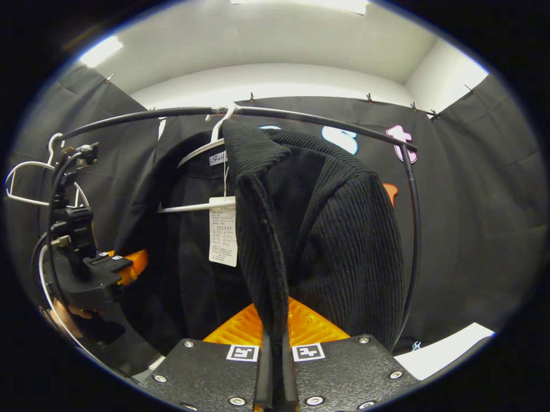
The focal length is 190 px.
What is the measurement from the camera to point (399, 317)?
3.65 inches

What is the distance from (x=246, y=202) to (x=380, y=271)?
112 millimetres

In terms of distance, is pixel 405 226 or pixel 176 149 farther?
pixel 405 226

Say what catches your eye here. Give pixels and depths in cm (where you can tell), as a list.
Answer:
- rail (305, 117): 29.5 cm
- white hanger (196, 150)

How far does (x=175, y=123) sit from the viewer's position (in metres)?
1.053

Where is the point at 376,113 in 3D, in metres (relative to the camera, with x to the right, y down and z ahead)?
(0.643, -0.669, 0.890)

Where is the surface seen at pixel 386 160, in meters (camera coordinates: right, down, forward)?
(0.594, -0.278, 0.818)

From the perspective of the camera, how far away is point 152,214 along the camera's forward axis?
253mm

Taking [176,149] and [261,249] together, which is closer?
[261,249]

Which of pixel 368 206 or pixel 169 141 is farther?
pixel 169 141

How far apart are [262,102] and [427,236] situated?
1.355 meters

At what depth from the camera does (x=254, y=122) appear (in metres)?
1.006

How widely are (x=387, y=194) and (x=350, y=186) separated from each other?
0.035m

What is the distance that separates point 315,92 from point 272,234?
54.72 inches

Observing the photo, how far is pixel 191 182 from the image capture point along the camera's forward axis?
268mm

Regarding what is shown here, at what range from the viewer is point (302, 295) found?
0.128 meters

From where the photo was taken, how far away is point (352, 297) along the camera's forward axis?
11.0 cm

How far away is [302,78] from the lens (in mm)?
1123
